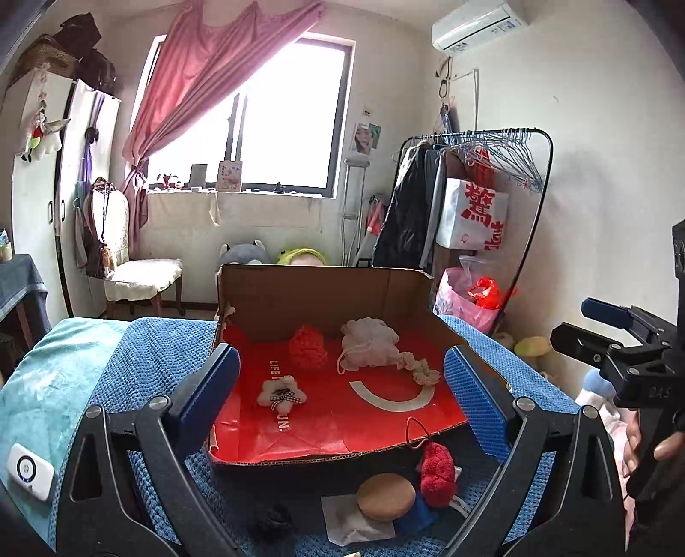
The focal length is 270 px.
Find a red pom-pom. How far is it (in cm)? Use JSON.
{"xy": [308, 352], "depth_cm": 36.2}
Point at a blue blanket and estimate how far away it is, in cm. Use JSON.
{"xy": [155, 352], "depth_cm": 33.2}
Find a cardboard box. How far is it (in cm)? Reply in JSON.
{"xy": [267, 300], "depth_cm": 41.4}
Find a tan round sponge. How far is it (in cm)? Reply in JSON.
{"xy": [386, 498], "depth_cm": 17.6}
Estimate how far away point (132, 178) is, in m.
1.47
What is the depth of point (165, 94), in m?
1.32
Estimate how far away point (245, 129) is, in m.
1.71
